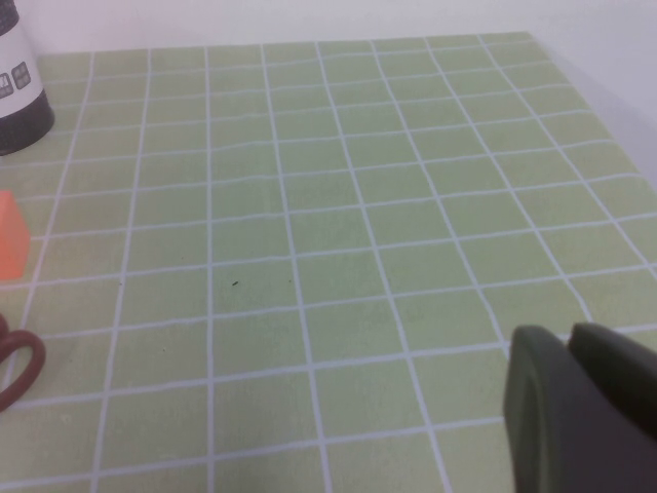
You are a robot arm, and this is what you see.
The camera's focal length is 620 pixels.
the scissors handle @ (15,364) observed depth (cm): 31
depth to pixel (92,142) (cm): 48
distance between the scissors handle @ (15,364) and pixel (203,45) (cm): 38
deeper of pixel (74,102) and pixel (321,43): pixel (321,43)
pixel (203,45) depth from viewpoint (cm): 59
farther one between pixel (144,348) and pixel (627,181): pixel (627,181)
pixel (446,239) depth (from camera) (cm): 41
